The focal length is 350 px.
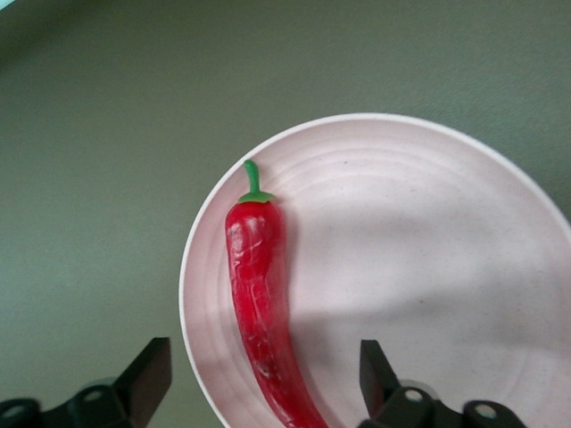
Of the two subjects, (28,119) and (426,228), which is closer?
(426,228)

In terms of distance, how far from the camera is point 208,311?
202 millimetres

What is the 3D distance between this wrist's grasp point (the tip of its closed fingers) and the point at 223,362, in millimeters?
51

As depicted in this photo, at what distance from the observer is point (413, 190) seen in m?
0.171

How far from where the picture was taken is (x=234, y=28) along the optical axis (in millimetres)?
205

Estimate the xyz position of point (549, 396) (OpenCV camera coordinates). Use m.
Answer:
(0.113, 0.077, 0.149)

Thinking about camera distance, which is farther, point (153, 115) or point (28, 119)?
point (28, 119)

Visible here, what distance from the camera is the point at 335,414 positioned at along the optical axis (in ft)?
0.631

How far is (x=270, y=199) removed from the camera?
0.183 m

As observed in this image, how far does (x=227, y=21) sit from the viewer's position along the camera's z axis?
0.677ft

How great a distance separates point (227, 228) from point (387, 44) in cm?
12.6

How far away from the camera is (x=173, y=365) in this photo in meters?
0.236

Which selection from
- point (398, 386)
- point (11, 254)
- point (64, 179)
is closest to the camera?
point (398, 386)

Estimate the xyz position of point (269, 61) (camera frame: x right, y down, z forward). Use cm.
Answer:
(-1.1, -9.0, 19.9)

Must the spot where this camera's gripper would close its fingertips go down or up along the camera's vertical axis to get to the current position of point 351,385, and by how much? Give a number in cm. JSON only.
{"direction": "down", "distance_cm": 3.0}

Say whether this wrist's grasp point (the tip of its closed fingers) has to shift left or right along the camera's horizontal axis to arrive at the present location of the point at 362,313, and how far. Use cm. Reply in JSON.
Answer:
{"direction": "right", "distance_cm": 5.0}

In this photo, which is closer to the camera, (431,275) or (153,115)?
(431,275)

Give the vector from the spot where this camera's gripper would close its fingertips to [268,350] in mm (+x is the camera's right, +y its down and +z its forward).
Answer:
(0, 6, 14)

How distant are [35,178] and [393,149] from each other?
271 mm

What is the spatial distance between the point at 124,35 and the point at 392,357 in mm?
263

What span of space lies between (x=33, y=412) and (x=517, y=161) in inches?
8.17

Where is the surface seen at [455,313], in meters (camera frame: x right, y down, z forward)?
(0.082, 0.047, 0.169)

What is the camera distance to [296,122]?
196 millimetres

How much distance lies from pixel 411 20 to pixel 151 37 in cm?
16.3

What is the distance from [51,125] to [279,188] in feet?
0.648

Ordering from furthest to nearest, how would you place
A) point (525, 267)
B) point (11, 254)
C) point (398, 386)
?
point (11, 254)
point (525, 267)
point (398, 386)

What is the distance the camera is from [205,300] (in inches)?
7.93
